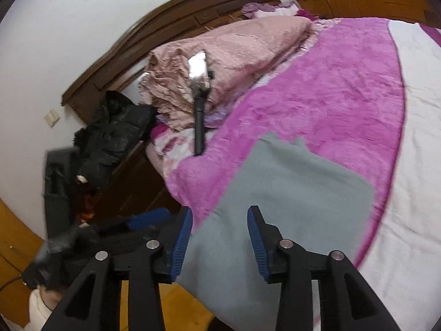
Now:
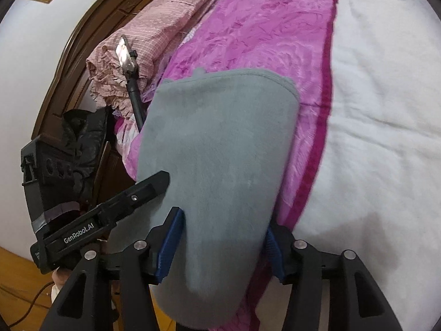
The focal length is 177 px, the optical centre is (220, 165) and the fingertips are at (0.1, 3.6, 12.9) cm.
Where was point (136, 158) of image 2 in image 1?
[196, 184]
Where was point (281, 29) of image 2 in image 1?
[364, 133]
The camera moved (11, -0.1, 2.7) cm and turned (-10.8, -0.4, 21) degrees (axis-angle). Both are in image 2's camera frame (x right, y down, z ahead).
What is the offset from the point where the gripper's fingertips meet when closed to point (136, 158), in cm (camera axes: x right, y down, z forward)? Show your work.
In image 1: (196, 184)
Lens distortion: too large to triangulate
Depth by eye ≈ 28.8 cm
Right of the camera ≈ -14.8 cm
Down from the camera ≈ -1.3 cm
Offset = (right, down, depth) - fingertips = (-14.8, -1.3, 28.8) - (0.1, 3.6, 12.9) = (-14.9, -4.9, 15.9) cm
Between the fingers? no
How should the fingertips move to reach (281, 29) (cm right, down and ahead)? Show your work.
In image 1: (364, 133)
Lens distortion: too large to triangulate
Depth by eye ≈ 15.3 cm
Right of the camera ≈ 7.3 cm
Down from the camera ≈ -16.0 cm
Offset = (right, down, depth) - fingertips = (7.3, -16.0, 15.3) - (0.1, 3.6, 12.9) = (7.2, -19.6, 2.4) cm
Between the fingers? no
